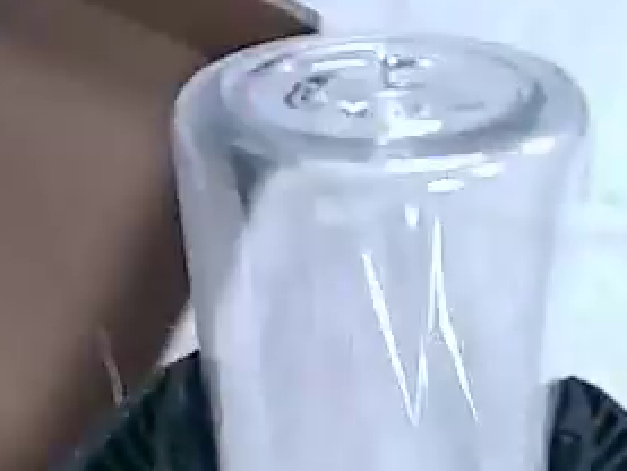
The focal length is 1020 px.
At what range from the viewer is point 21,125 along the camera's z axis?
1.047ft

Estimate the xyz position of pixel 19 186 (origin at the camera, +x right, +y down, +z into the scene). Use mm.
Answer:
(-87, -14, 314)

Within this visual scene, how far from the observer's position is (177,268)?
310mm

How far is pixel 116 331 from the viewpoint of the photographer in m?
0.303

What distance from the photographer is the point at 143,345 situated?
30.2 cm

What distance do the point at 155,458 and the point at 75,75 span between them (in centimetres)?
22.4

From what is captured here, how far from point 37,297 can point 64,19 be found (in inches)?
3.48

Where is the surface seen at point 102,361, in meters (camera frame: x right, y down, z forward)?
(-0.061, 0.037, 0.300)

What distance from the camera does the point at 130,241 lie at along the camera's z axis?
31.1 centimetres

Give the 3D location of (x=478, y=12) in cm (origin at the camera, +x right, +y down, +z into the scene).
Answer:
(5.5, -7.5, 34.4)

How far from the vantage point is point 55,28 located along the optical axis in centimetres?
32.8

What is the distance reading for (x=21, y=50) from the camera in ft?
1.068

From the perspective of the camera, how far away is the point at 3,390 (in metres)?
0.297

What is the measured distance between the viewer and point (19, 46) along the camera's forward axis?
1.069ft
